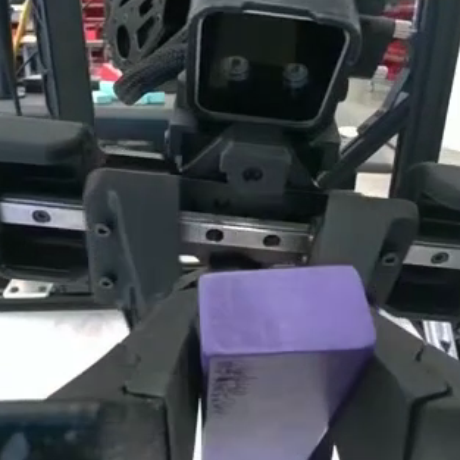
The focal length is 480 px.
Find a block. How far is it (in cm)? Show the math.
Position in the image: (285, 335)
Endpoints: (204, 373), (358, 372)
Size in pixels = √((358 − 204)² + (373 − 372)²) = 154 px
True size ≈ 2.4 cm
Distance from the camera = focal length × true size ÷ size in pixels = 480 × 2.4 ÷ 154 = 7.5 cm
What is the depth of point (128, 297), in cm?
14.8
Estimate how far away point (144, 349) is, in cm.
7.2
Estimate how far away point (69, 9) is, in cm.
43.2
